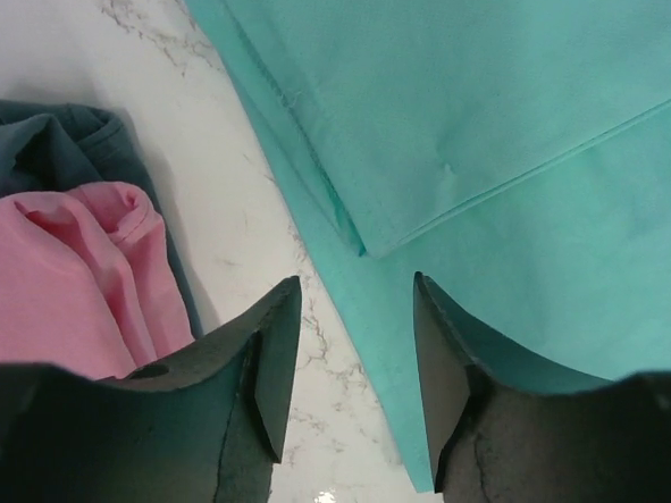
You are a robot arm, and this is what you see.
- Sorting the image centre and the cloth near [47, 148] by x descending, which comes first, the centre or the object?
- The centre
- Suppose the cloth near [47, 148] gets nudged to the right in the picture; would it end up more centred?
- Yes
